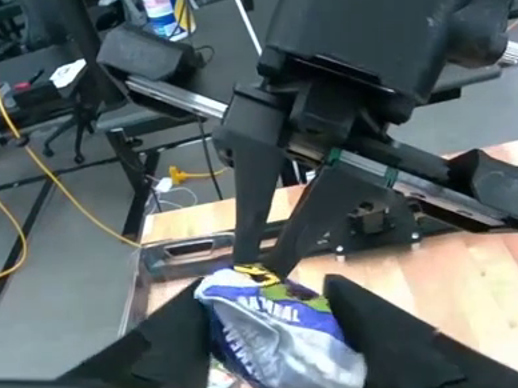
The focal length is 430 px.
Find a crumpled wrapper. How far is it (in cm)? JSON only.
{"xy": [246, 332], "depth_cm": 8.8}
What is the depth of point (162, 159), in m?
2.74
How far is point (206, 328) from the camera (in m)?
0.09
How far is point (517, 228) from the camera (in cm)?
17.2
